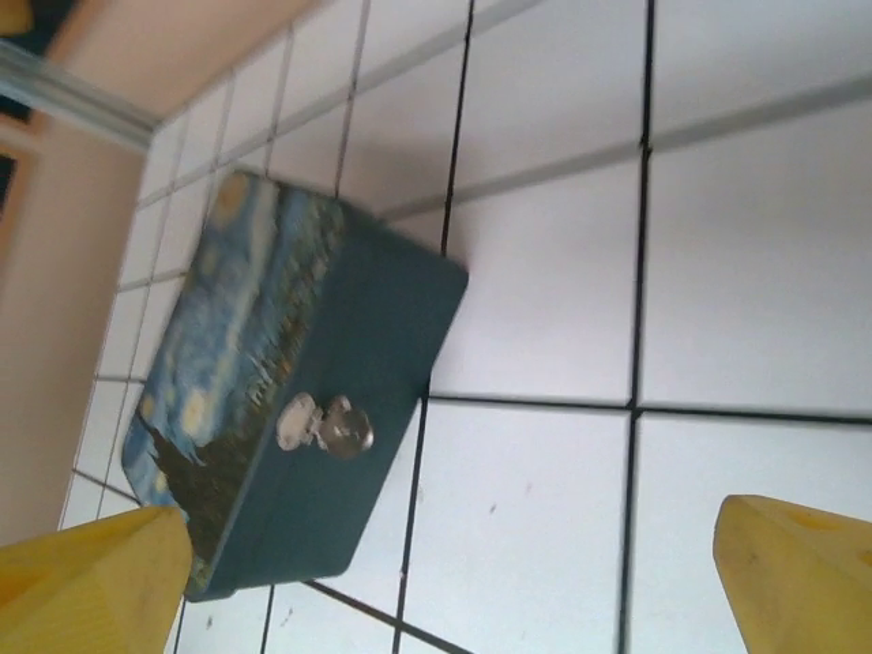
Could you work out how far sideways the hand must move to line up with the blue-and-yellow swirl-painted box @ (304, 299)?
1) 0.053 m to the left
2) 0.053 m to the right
1) 0.053 m to the left
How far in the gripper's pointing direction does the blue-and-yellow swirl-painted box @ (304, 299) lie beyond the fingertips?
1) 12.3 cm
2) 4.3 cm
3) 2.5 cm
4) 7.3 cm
1) 12.3 cm
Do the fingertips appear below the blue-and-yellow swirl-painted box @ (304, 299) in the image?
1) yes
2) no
1) yes
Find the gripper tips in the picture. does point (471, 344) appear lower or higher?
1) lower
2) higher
2) higher
